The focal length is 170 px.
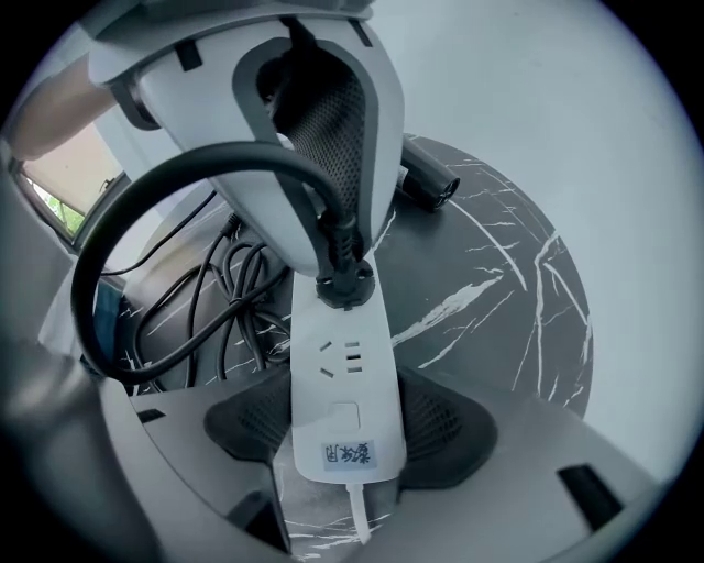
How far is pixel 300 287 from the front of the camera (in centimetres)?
10.9

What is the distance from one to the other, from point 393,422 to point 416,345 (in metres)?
0.062

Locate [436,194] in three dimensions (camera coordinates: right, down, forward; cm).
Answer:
(9.4, -9.9, 15.8)

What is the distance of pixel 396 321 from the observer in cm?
12.8

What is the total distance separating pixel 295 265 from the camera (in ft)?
0.225

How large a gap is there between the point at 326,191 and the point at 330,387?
92 mm

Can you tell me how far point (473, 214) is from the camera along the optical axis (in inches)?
7.31

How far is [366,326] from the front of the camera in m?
0.096

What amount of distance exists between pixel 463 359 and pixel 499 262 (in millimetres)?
122

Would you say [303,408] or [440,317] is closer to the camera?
[303,408]

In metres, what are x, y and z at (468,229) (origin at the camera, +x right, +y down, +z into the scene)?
(0.144, -0.067, 0.173)

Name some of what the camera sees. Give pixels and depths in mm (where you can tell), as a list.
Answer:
- cord (133, 208)
- loose cables (233, 309)
- black plug (343, 288): 94 mm
- power strip (337, 357): 89 mm

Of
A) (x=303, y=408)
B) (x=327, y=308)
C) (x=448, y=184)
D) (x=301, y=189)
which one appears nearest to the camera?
(x=301, y=189)

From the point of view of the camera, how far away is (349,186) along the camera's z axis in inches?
2.64

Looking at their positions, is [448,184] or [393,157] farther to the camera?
[448,184]

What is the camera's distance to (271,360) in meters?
0.112

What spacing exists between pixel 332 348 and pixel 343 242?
0.194 ft

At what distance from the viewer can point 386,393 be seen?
7.7 cm
